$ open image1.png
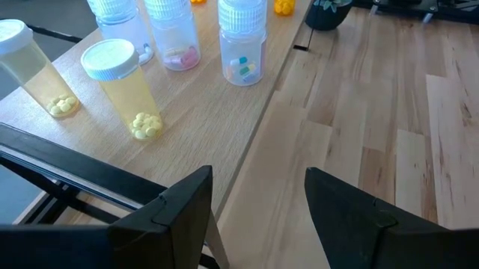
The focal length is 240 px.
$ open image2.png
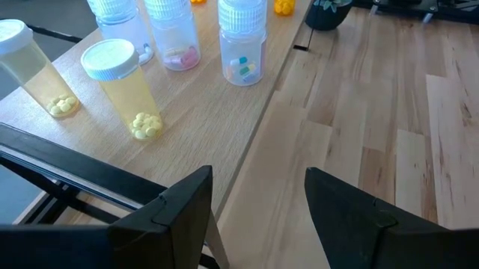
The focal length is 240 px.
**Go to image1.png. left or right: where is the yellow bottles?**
left

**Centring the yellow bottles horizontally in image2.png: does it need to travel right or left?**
right

